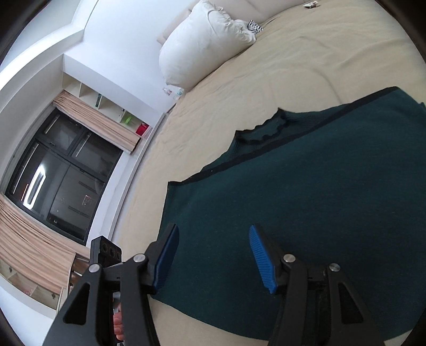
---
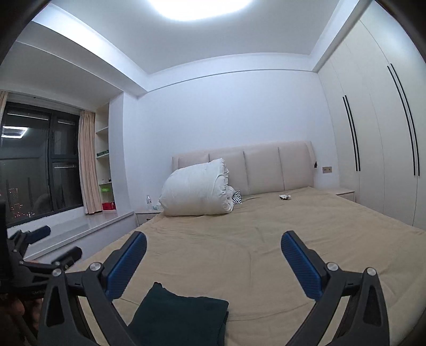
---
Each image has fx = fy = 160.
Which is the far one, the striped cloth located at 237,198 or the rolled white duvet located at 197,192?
The striped cloth.
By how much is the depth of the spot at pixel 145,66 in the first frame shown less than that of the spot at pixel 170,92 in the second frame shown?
62.6cm.
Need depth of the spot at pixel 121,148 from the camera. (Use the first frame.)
201.1cm.
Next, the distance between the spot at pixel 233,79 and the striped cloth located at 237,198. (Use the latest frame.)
168.4cm.
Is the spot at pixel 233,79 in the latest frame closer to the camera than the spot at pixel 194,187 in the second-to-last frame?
No.
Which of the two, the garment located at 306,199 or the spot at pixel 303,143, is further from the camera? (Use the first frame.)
The spot at pixel 303,143.
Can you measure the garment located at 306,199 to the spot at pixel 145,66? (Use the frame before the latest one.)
214.8cm.
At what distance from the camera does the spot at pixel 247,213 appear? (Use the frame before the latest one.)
18.7cm.
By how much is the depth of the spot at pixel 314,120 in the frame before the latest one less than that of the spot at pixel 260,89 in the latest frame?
178.4cm.
